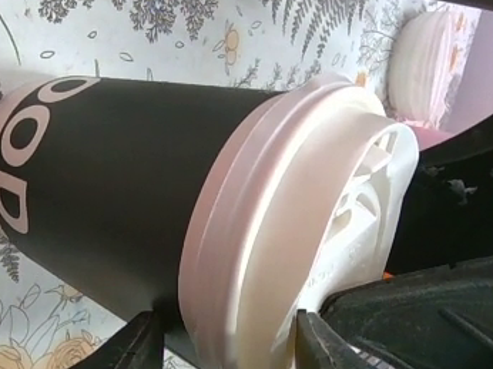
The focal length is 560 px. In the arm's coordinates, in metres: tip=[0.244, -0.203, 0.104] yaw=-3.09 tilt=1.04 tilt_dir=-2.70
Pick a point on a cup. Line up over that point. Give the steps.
Cup: at (214, 208)
Spot straight below the gripper: (27, 245)
Gap right in the image ≈ -0.009 m, ignoring height (the point only appears right of the landing spot because of the viewpoint)
Gap up in the image ≈ 0.039 m
Image right, in the arm's axes = (cos(yaw), sin(yaw)) = (cos(-3.09), sin(-3.09)) = (-0.999, -0.052)
Image up, in the arm's axes = (-sin(yaw), cos(yaw)) = (0.052, -0.999)
Move = gap right × image right + gap up × image up = -0.009 × (-0.999, -0.052) + 0.039 × (0.052, -0.999) = (0.011, -0.038) m
Goal = tip + move = (0.244, -0.203) + (0.011, -0.038) = (0.255, -0.241) m
Distance to move = √(0.011² + (-0.038)²) = 0.040 m
Lined up already (within 0.02 m)? 0.040 ≥ 0.02, so no
